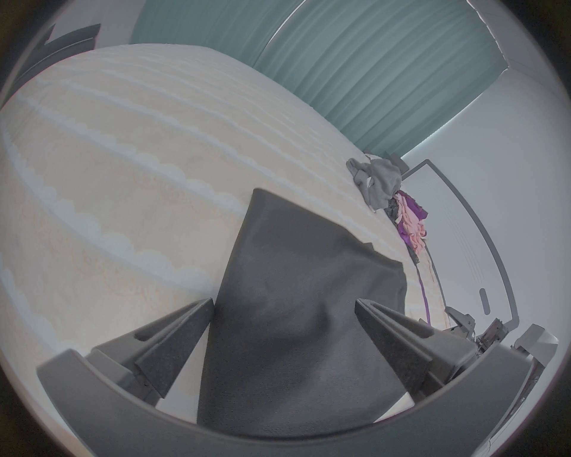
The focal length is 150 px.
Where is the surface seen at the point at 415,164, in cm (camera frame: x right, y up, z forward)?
(128.4, 63.3, 116.0)

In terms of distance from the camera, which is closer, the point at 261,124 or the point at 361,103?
the point at 261,124

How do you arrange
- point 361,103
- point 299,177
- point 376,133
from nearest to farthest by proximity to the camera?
point 299,177 < point 361,103 < point 376,133

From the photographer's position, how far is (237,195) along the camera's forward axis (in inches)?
5.73

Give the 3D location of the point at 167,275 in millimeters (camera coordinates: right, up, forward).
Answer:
(-74, -29, 80)

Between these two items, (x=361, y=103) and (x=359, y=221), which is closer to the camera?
(x=359, y=221)

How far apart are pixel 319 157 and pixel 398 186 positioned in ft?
1.138

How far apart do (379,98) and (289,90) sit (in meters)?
0.808

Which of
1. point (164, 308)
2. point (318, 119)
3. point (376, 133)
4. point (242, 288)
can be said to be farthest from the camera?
point (376, 133)

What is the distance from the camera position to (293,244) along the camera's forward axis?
13.8 centimetres

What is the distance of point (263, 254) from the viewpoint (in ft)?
0.387

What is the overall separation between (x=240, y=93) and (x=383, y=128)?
5.081 ft

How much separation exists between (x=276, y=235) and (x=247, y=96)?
0.400 metres

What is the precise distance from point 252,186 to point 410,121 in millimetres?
1857

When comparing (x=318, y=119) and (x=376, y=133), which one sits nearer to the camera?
(x=318, y=119)

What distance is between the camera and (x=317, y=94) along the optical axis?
1.069 m

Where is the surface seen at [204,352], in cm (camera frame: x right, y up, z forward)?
(-4.8, -7.4, 7.0)

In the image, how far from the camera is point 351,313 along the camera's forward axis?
136 millimetres

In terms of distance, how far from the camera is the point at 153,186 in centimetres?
9.8

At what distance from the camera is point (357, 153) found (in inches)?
35.33

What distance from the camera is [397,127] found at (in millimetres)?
1142

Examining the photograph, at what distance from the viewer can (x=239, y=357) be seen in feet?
0.241

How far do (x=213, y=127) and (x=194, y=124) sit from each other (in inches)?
1.03
